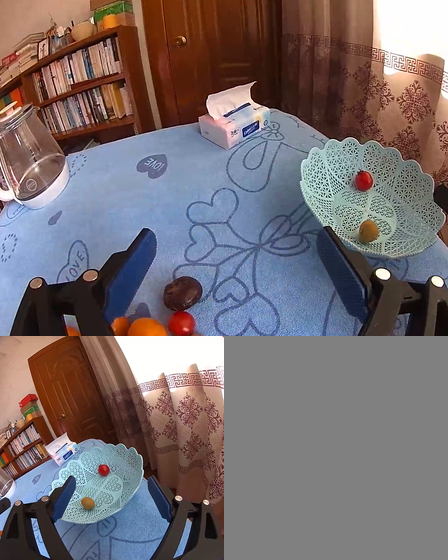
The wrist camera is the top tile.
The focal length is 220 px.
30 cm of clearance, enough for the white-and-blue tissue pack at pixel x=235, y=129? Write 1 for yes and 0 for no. 1
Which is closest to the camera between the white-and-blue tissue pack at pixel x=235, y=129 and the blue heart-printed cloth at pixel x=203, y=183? the blue heart-printed cloth
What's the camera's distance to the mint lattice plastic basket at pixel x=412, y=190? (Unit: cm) 25.2 cm
